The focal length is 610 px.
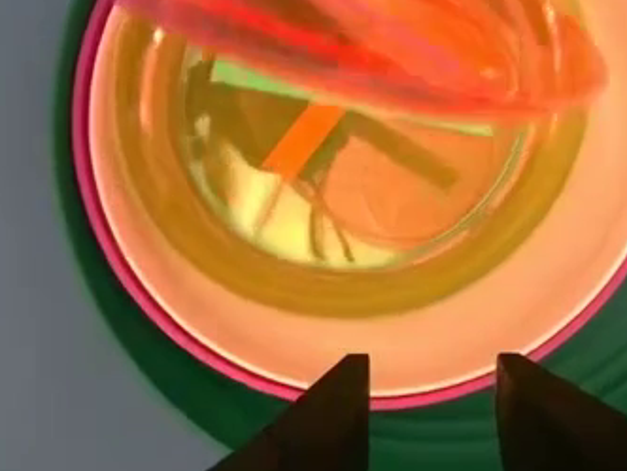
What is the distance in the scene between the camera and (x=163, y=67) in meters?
0.218

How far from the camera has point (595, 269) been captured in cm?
18.6

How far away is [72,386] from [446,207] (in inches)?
6.19

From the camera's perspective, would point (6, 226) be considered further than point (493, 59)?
Yes

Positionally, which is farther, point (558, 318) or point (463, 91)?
point (463, 91)

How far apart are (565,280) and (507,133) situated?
0.055 m

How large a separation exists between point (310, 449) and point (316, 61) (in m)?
0.173

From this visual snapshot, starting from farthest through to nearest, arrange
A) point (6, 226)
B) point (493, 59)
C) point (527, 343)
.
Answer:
point (6, 226)
point (493, 59)
point (527, 343)

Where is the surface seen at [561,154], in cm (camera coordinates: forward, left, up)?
(20.1, -8.4, 2.8)

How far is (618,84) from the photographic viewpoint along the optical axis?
0.198 m

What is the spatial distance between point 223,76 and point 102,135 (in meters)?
0.045

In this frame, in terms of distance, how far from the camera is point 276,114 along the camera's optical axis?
21.8 centimetres

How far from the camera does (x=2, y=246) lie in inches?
9.95

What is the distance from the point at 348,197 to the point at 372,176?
0.037 ft

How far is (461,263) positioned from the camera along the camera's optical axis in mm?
199

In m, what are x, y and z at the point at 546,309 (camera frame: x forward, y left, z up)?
(0.186, -0.074, -0.023)

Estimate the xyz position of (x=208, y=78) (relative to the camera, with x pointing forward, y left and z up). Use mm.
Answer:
(219, 35, 54)

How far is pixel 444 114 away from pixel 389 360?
0.284 feet

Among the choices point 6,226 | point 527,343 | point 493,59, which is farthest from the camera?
point 6,226

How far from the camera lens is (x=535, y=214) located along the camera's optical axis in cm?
19.8

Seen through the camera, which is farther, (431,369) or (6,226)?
(6,226)

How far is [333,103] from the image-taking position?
217 millimetres

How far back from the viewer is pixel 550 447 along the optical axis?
0.249 ft
